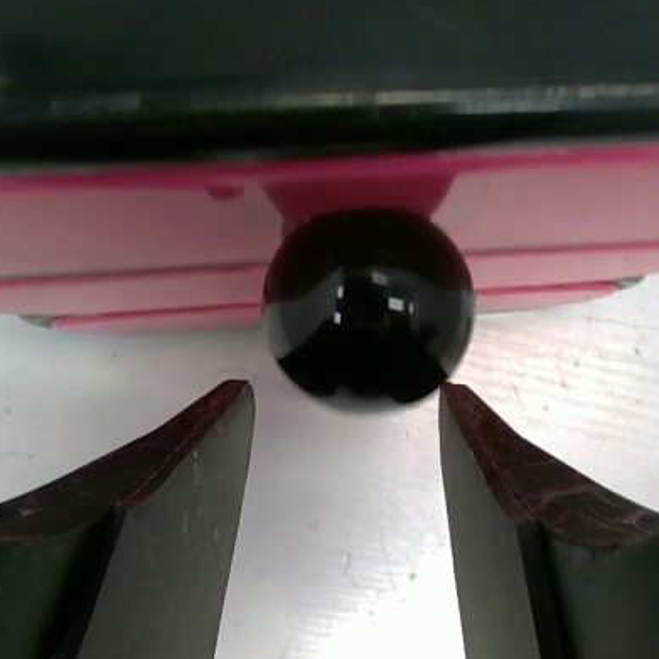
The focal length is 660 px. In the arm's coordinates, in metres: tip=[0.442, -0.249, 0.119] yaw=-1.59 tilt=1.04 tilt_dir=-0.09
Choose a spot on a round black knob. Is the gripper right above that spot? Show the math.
Round black knob: pixel (368, 309)
Spot straight below the gripper: (342, 397)
Gap right in the image ≈ -0.001 m
Gap up in the image ≈ 0.010 m
Image right, in the arm's axes = (cos(yaw), sin(yaw)) = (cos(-1.59), sin(-1.59)) = (-0.019, -1.000)
Image up, in the arm's axes = (-sin(yaw), cos(yaw)) = (1.000, -0.019)
Move = gap right × image right + gap up × image up = -0.001 × (-0.019, -1.000) + 0.010 × (1.000, -0.019) = (0.010, 0.001) m
New position = tip + move = (0.442, -0.249) + (0.010, 0.001) = (0.452, -0.248) m
Distance to move = √(0.010² + 0.001²) = 0.010 m
Lined up (within 0.02 m)? 0.010 < 0.02, so yes
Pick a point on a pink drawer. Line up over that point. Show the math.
Pink drawer: pixel (42, 225)
Spot straight below the gripper: (342, 397)
Gap right in the image ≈ -0.045 m
Gap up in the image ≈ 0.021 m
Image right, in the arm's axes = (cos(yaw), sin(yaw)) = (cos(-1.59), sin(-1.59)) = (-0.019, -1.000)
Image up, in the arm's axes = (-sin(yaw), cos(yaw)) = (1.000, -0.019)
Move = gap right × image right + gap up × image up = -0.045 × (-0.019, -1.000) + 0.021 × (1.000, -0.019) = (0.022, 0.045) m
New position = tip + move = (0.442, -0.249) + (0.022, 0.045) = (0.464, -0.204) m
Distance to move = √(0.022² + 0.045²) = 0.050 m
Lined up before moving (within 0.02 m)? 0.050 ≥ 0.02, so no
